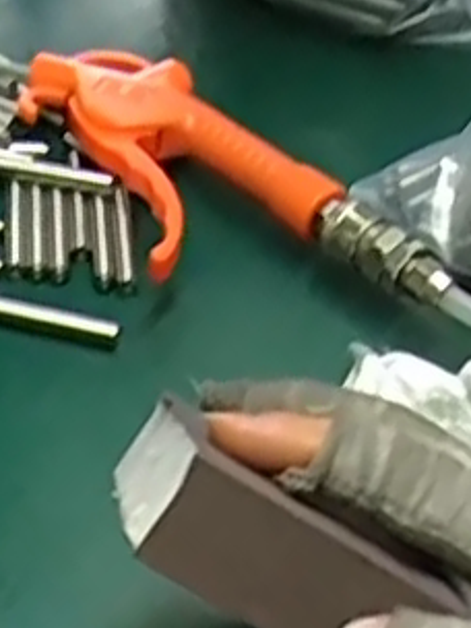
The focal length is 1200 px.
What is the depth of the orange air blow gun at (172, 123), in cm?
44.0
